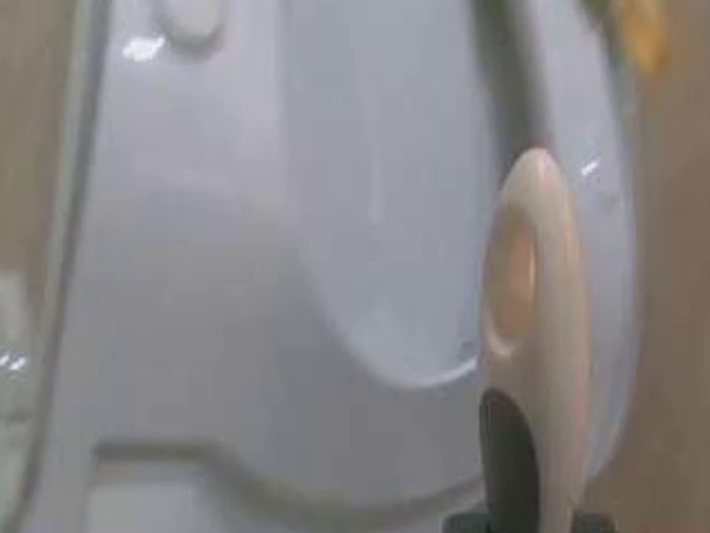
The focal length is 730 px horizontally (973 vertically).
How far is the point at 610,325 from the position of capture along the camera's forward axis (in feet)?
1.649

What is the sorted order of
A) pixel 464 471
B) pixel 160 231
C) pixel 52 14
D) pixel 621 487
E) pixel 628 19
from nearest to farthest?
1. pixel 160 231
2. pixel 464 471
3. pixel 628 19
4. pixel 52 14
5. pixel 621 487

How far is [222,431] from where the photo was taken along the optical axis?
0.388 metres

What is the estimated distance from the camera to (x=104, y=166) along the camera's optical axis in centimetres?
33.7

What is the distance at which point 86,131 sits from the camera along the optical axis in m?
0.336

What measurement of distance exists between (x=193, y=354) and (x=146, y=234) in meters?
0.050

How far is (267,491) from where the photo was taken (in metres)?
0.418

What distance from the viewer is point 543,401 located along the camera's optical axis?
148 millimetres

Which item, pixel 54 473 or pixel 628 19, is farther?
pixel 628 19

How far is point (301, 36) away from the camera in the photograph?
1.528 ft

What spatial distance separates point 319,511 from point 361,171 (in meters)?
0.163

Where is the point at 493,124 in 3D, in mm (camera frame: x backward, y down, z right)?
(-519, -77, 100)

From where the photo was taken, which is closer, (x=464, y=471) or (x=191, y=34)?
(x=191, y=34)

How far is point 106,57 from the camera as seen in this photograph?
33.9 cm

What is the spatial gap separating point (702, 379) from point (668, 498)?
0.111 metres

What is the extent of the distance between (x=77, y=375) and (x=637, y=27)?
0.418 m

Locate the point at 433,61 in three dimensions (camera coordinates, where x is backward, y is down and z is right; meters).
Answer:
(-0.513, -0.107, 0.056)

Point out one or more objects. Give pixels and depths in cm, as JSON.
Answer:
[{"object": "pale brush handle", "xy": [525, 343], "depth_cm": 15.1}]
